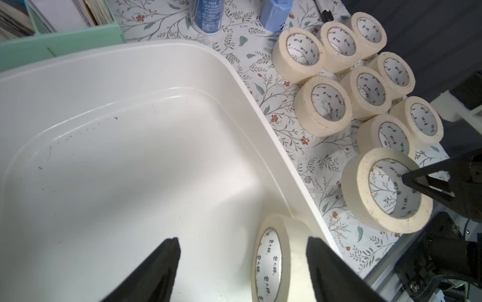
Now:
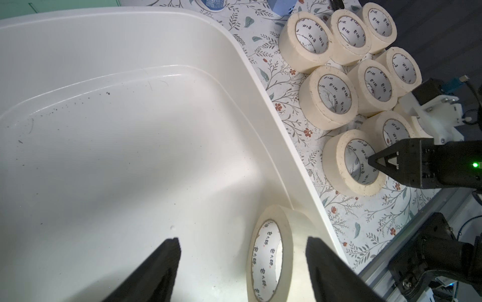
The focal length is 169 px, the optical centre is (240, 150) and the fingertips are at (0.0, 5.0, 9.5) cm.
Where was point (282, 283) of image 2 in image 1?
[282, 289]
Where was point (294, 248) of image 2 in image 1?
[291, 254]
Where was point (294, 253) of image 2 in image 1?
[291, 259]
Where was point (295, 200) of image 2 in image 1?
[294, 209]
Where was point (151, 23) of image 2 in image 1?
[152, 54]
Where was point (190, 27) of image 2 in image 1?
[186, 55]
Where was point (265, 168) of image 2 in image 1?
[264, 179]
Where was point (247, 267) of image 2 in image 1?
[252, 275]
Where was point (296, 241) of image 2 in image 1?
[293, 247]
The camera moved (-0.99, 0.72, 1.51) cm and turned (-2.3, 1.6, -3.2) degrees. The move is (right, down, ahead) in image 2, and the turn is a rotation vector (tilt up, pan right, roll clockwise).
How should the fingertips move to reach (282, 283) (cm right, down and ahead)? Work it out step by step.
Match in image 1: (282, 289)
Lens distortion: small
Without the rotation = (282, 289) rotated by (2.3, -1.6, 3.2) degrees = (268, 279)
Disparity in x = 268 - 282 = -14 px
Pixels from centre = 268 - 240 = 28 px
Depth = (focal length × move right - pixels from centre × move ahead) / disparity = (169 × (-0.99) - 28 × 1.51) / (-14) = (-167.31 - 42.28) / (-14) = -209.59 / (-14) = 15.0 cm
Right of the camera ≈ 3.7 cm
Down from the camera ≈ 11.0 cm
From the fingertips = (right, down, depth) - fingertips = (3.7, 11.0, 15.0) - (0.0, 5.0, 9.5) = (3.7, 6.0, 5.5) cm
If I closed now, would that point be between the fingertips? no
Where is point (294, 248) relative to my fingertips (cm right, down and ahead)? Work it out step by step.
Match in image 1: (291, 254)
Lens distortion: small
Without the rotation = (291, 254) rotated by (2.3, -1.6, 3.2) degrees = (279, 247)
Disparity in x = 279 - 294 = -15 px
Pixels from centre = 279 - 240 = 39 px
Depth = (focal length × move right - pixels from centre × move ahead) / disparity = (169 × (-0.99) - 39 × 1.51) / (-15) = (-167.31 - 58.89) / (-15) = -226.2 / (-15) = 15.1 cm
Right of the camera ≈ 4.8 cm
Down from the camera ≈ 8.1 cm
From the fingertips = (right, down, depth) - fingertips = (4.8, 8.1, 15.1) - (0.0, 5.0, 9.5) = (4.8, 3.1, 5.6) cm
If I closed now, would that point be between the fingertips? no
